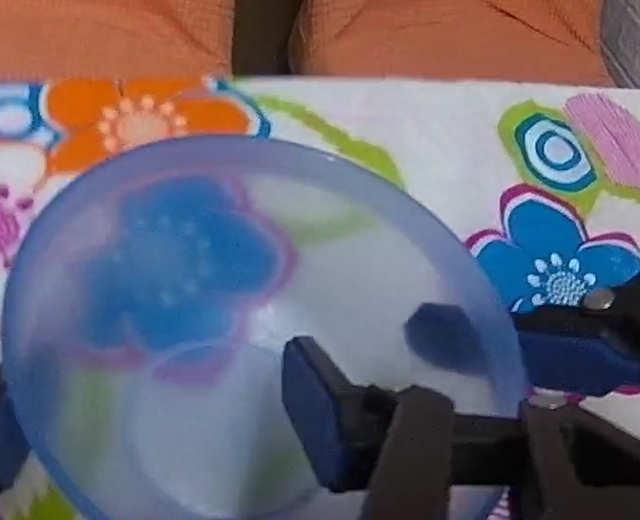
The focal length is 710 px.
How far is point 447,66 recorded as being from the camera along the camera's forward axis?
695mm

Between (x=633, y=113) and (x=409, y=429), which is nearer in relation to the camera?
(x=409, y=429)

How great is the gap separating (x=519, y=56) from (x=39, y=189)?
0.663 meters

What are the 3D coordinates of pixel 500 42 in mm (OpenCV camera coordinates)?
(206, -233, 747)

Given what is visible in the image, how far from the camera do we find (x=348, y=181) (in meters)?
0.145

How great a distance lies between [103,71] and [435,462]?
0.536m

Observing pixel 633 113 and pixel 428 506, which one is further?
pixel 633 113

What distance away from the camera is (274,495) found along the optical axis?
144 mm

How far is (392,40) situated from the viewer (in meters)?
0.687

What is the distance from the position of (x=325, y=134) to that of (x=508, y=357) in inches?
4.65

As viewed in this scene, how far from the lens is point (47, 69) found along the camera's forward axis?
1.759ft

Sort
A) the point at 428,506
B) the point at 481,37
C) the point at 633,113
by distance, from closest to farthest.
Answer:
the point at 428,506 → the point at 633,113 → the point at 481,37

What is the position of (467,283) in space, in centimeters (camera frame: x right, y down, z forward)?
(3.1, 0.5, 14.9)

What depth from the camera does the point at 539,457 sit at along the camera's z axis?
8.6 cm

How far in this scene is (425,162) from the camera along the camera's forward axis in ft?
0.803

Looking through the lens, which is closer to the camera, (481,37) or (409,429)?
(409,429)

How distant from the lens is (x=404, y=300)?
0.153 metres

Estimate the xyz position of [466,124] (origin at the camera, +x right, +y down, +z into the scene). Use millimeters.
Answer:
(57, -50, 265)

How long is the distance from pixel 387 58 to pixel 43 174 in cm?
52.9

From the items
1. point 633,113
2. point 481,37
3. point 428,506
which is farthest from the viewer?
point 481,37

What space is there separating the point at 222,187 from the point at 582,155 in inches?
7.42

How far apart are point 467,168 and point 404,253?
0.359 ft

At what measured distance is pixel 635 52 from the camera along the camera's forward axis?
894 mm
